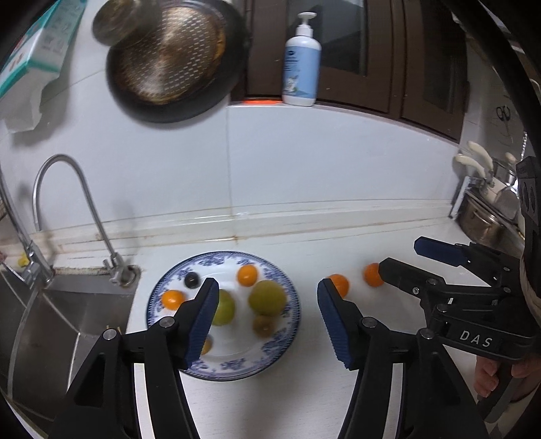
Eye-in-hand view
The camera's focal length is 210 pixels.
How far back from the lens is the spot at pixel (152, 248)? 0.380 m
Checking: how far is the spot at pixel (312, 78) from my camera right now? 0.278 m
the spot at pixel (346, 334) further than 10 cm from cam no
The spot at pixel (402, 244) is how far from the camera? 0.412 m
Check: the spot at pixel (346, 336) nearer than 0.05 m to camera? no
